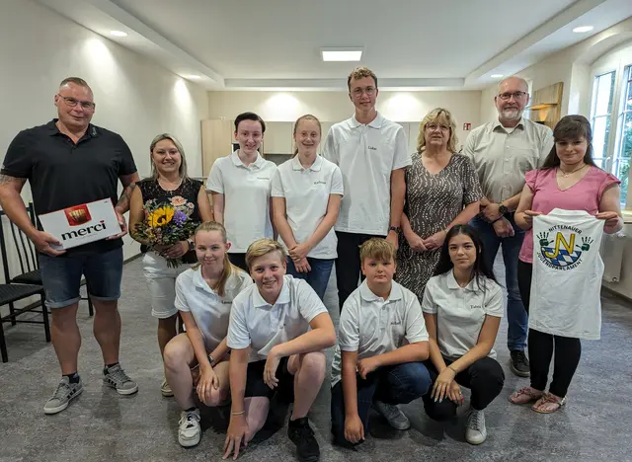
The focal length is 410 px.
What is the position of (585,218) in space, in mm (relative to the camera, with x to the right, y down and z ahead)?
(1245, -57, 1906)

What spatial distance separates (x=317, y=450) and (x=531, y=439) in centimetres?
99

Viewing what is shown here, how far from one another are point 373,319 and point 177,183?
4.12ft

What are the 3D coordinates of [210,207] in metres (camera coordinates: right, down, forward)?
(-0.60, -0.13, 2.35)

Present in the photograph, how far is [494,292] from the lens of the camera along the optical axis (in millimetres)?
1960

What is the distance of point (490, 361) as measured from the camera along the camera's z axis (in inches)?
74.2

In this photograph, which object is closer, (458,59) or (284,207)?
(284,207)

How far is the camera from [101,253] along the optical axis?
84.1 inches

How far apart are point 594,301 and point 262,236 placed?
1664mm

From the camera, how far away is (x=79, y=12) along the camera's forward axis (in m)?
4.09

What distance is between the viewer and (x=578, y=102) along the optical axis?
520 cm

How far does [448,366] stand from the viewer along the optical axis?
1877mm

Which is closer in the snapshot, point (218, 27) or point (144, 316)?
point (144, 316)

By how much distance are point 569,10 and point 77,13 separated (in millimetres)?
5085

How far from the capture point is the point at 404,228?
2.30 meters

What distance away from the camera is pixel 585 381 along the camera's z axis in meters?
2.45

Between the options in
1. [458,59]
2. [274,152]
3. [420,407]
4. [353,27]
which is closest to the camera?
[420,407]

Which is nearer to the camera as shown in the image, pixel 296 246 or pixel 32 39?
pixel 296 246

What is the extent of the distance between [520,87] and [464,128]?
294 inches

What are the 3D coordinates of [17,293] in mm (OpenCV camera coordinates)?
(-1942, 408, 2678)

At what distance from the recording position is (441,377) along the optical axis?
1826 millimetres

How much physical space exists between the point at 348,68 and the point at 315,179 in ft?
19.8

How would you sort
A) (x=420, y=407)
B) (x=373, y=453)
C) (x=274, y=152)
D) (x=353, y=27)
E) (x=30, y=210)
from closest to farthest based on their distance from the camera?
(x=373, y=453) → (x=420, y=407) → (x=30, y=210) → (x=353, y=27) → (x=274, y=152)
